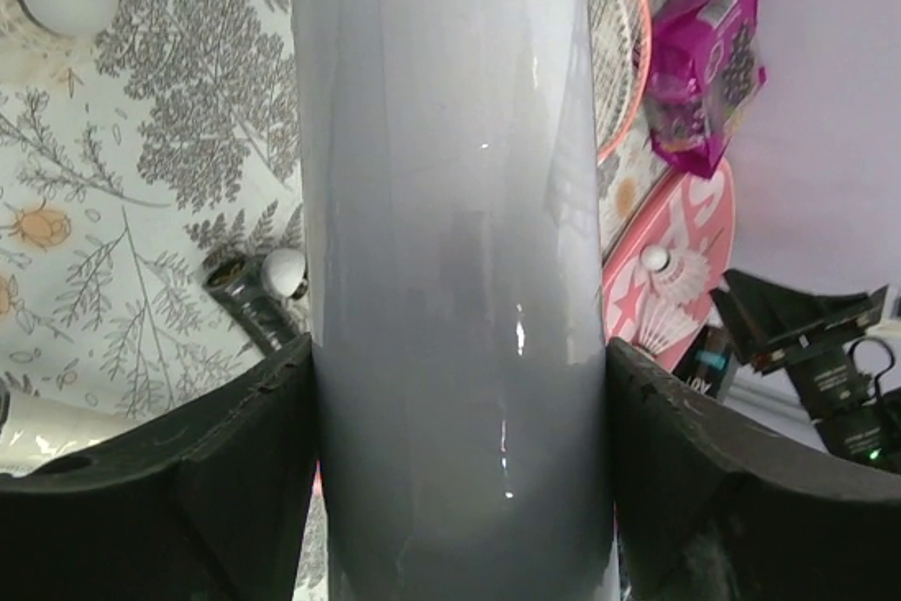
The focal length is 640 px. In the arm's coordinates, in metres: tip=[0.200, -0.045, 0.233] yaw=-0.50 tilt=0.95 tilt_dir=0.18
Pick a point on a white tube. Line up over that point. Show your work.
White tube: at (443, 58)
Spot straight below the gripper: (106, 200)
Offset right in the image ≈ -0.018 m (as if seen from straight overhead; perspective puts the point's pixel right of the landing spot)
Offset up in the image ≈ 0.065 m
Image right, in the arm's axes = (cos(yaw), sin(yaw)) = (cos(-0.50), sin(-0.50)) = (0.878, -0.479)
Image up, in the arm's axes = (-sin(yaw), cos(yaw)) = (0.479, 0.878)
Move = offset right × image right + offset up × image up = -0.018 × (0.878, -0.479) + 0.065 × (0.479, 0.878) = (0.015, 0.066) m
Target = tip + move = (0.200, -0.045) + (0.015, 0.066) = (0.215, 0.021) m
Distance to move = √(0.015² + 0.066²) = 0.068 m
Lined up before moving (within 0.02 m)? 0.068 ≥ 0.02, so no
